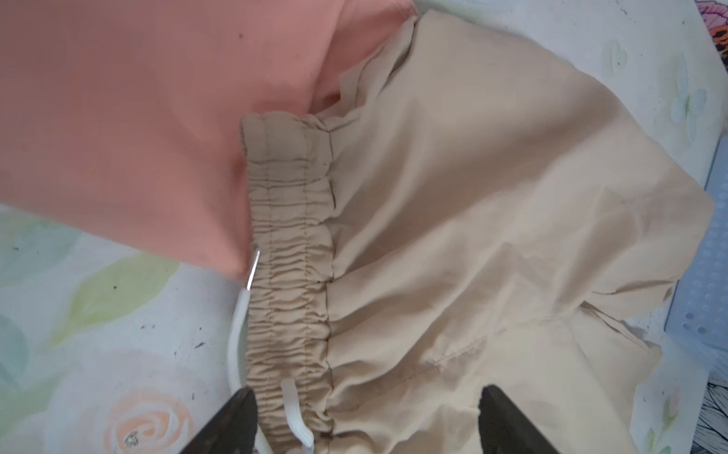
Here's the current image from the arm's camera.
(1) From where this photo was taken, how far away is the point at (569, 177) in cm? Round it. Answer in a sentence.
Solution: Its depth is about 24 centimetres.
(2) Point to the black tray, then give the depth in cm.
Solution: There isn't a black tray in this view.
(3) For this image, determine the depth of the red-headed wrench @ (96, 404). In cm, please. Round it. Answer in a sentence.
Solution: I don't see any red-headed wrench in this image.
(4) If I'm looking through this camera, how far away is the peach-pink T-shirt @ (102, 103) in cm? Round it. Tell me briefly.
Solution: Close to 13 centimetres.
